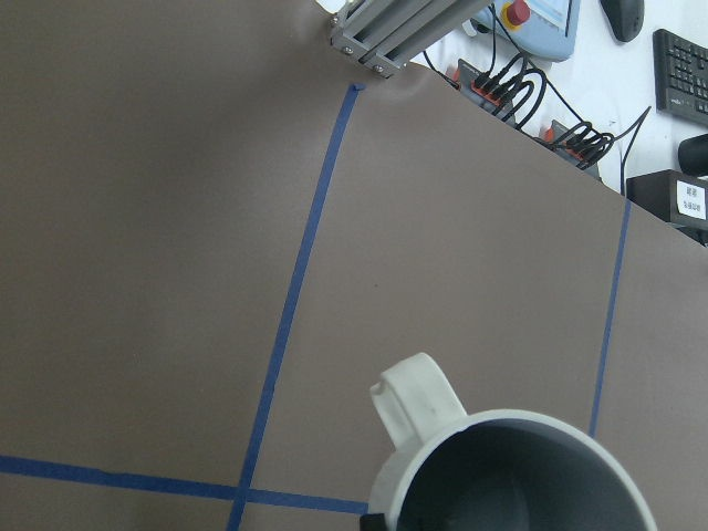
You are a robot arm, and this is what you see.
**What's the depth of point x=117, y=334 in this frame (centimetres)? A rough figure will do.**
About 35 centimetres.

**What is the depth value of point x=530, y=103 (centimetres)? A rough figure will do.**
Roughly 71 centimetres.

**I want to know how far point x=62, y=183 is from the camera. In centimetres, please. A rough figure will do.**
Point x=62, y=183 sits about 34 centimetres away.

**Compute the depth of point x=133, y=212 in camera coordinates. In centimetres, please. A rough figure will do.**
36 centimetres, roughly.

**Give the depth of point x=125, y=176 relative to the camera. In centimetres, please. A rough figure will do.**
Roughly 36 centimetres.

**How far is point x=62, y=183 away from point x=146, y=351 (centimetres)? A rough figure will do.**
roughly 13 centimetres

